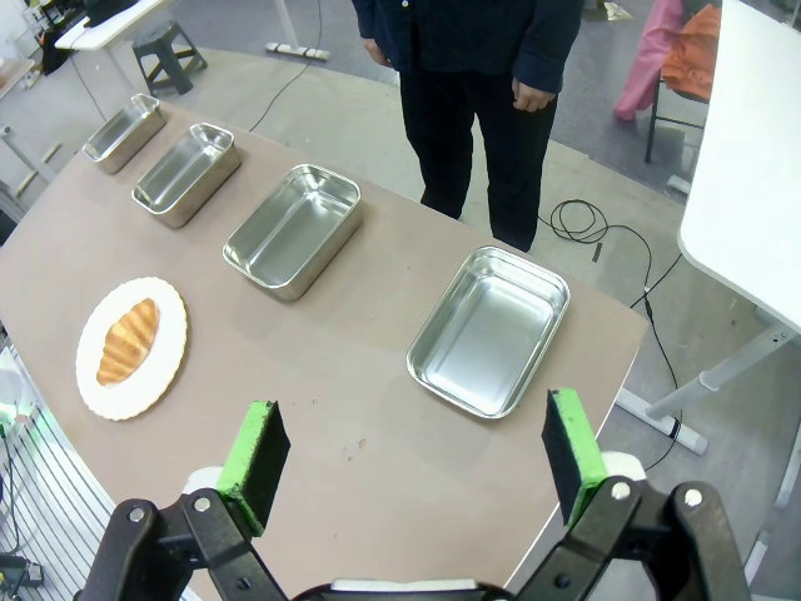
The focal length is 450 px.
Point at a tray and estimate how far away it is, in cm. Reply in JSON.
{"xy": [479, 347], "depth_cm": 52.5}
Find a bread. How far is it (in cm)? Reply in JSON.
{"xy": [129, 338], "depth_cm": 55.4}
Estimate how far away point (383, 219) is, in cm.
62.2
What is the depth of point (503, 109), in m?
0.92
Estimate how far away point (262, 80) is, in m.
2.32
